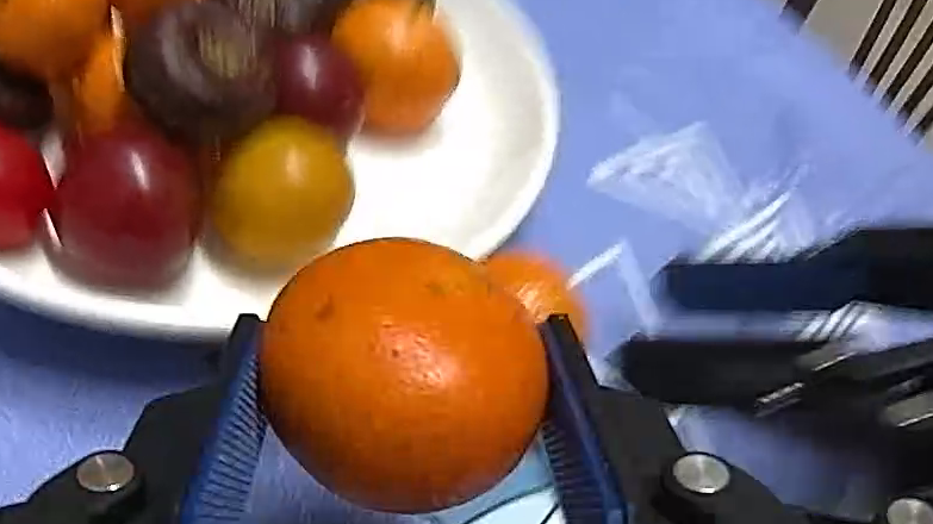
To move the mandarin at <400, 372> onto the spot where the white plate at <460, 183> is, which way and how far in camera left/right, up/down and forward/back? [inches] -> right by 0.7 inches, up by 0.8 inches, forward by 5.6 inches
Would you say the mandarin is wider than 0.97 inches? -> yes
